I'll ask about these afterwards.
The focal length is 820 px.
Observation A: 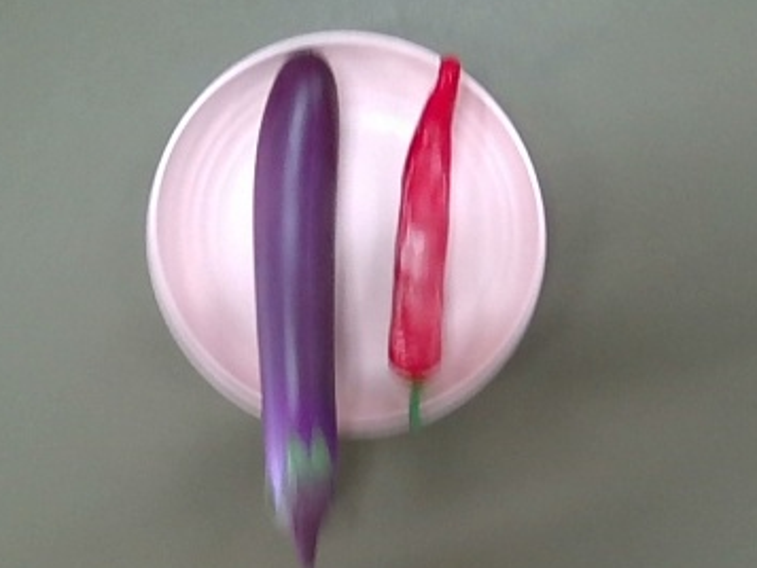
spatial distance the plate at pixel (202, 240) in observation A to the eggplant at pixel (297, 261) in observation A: 2.5 in
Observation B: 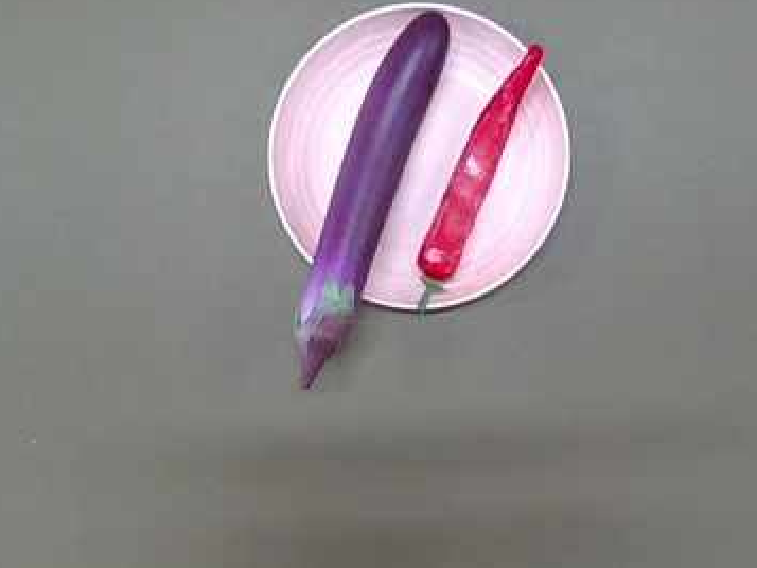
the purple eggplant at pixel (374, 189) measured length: 9.5 in
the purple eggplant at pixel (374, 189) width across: 1.4 in
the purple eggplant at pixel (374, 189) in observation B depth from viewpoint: 20.2 in
